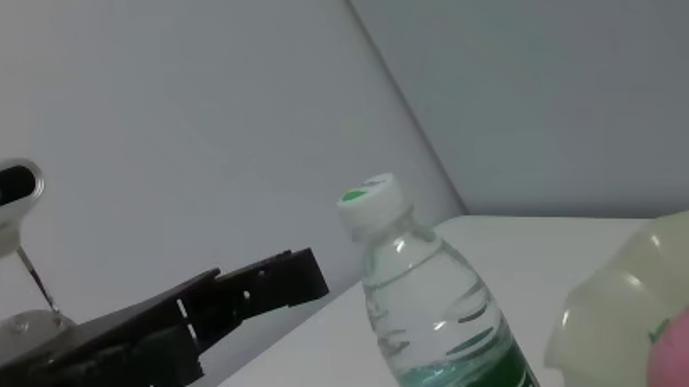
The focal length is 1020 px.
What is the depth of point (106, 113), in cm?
88.1
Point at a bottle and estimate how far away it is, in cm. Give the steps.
Location: (452, 364)
Edge pixels: (390, 368), (501, 311)
Span in pixels = √((501 − 390)² + (368 − 311)²) = 125 px
Real span ≈ 5.8 cm
Distance = focal length × real span ÷ span in pixels = 1020 × 5.8 ÷ 125 = 47.3 cm
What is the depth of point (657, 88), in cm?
69.0
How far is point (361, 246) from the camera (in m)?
0.478
